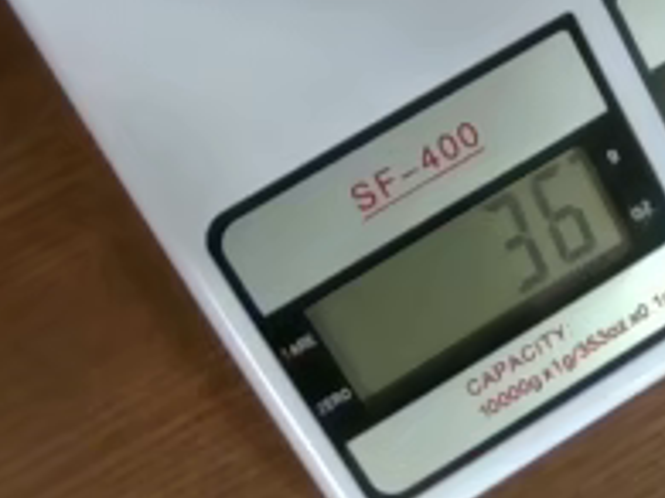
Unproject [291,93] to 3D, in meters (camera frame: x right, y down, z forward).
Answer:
(-0.006, -0.024, 0.173)

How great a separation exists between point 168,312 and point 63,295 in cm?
1.7

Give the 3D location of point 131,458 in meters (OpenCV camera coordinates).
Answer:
(-0.033, 0.036, 0.197)

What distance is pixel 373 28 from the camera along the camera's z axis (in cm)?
17.2

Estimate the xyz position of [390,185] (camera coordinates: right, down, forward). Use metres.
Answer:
(0.010, -0.010, 0.176)

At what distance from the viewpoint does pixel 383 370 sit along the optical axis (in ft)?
0.589

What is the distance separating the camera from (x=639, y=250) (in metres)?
0.179

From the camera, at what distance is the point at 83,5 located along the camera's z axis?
6.76 inches

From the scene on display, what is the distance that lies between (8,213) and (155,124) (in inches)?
1.46

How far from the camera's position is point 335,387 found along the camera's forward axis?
0.180 meters

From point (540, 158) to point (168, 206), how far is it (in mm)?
58

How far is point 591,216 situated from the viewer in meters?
0.178

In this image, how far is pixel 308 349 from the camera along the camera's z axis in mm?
179

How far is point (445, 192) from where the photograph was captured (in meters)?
0.176

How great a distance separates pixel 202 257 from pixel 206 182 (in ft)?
0.038

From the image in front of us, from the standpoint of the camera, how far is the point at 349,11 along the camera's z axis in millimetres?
172
